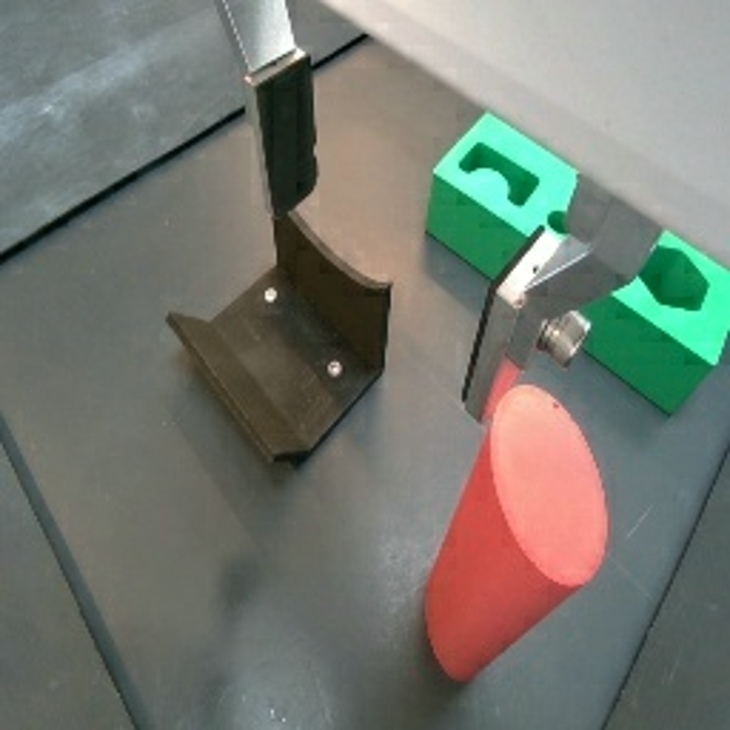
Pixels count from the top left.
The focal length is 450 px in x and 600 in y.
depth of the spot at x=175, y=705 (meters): 0.245
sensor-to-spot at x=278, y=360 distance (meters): 0.339
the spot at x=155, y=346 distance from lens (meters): 0.351
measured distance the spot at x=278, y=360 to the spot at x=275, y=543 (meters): 0.104
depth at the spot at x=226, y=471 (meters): 0.306
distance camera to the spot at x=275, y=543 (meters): 0.286
